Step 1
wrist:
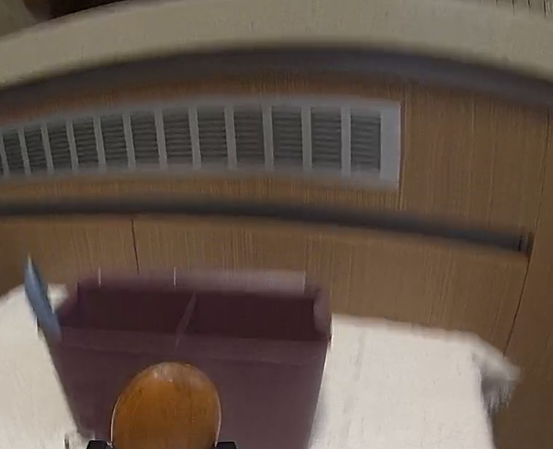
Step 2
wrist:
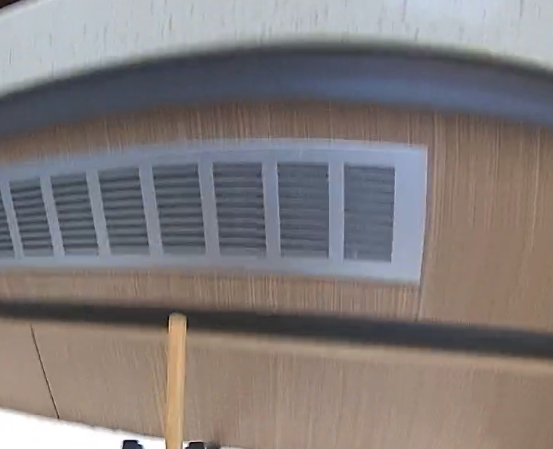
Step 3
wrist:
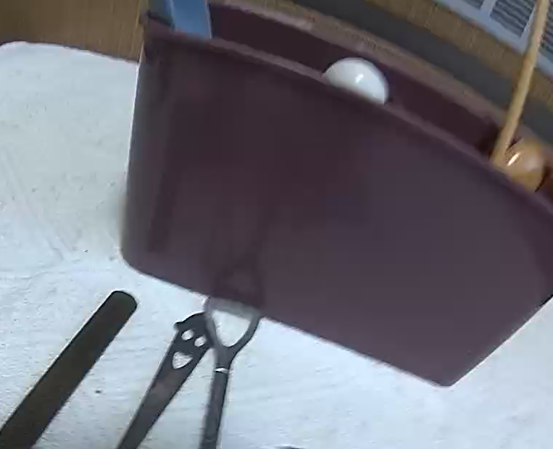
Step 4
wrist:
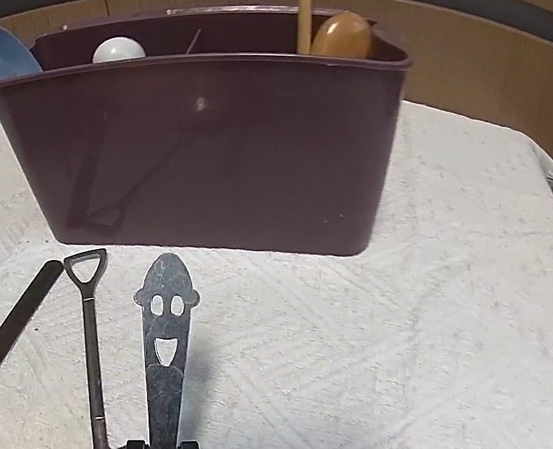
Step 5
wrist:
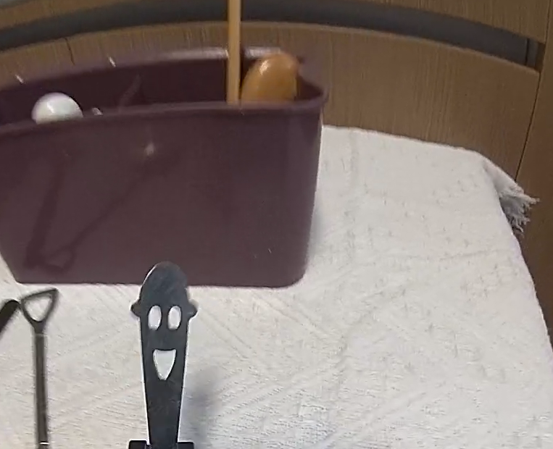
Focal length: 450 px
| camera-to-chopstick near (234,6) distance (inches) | 8.5 |
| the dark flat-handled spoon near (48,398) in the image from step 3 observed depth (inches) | 4.8 |
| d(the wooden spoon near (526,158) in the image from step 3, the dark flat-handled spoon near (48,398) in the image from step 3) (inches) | 9.0 |
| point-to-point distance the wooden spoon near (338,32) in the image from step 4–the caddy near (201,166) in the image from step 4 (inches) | 3.9 |
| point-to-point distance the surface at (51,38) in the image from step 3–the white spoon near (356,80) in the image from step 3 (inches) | 14.7 |
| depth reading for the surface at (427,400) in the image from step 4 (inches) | 6.6 |
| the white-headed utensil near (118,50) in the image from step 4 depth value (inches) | 6.6 |
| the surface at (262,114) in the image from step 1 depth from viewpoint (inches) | 16.9 |
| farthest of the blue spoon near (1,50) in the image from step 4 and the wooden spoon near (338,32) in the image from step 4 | wooden spoon |
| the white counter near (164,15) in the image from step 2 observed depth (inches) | 8.4 |
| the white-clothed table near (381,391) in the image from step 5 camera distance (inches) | 7.5 |
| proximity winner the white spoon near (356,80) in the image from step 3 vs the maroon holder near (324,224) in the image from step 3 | white spoon |
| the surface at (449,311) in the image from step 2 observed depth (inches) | 10.3 |
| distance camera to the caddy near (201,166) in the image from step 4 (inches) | 7.7 |
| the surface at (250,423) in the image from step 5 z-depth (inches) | 6.8 |
